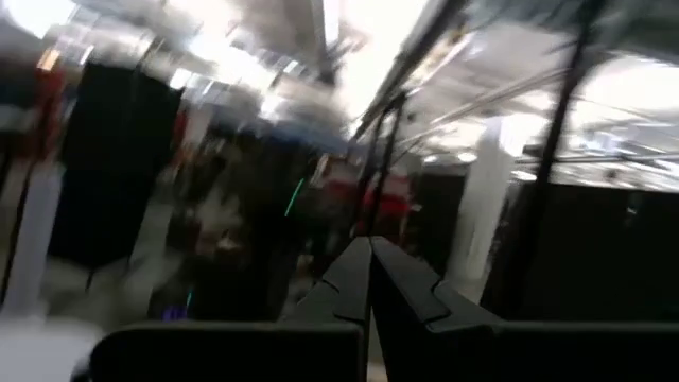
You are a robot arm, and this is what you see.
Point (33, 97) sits 3.7 m from the camera.
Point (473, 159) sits 5.3 m from the camera.
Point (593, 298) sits 2.4 m from the camera.
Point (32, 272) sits 2.0 m from the camera.
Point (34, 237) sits 2.0 m from the camera.
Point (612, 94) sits 3.5 m from the camera.
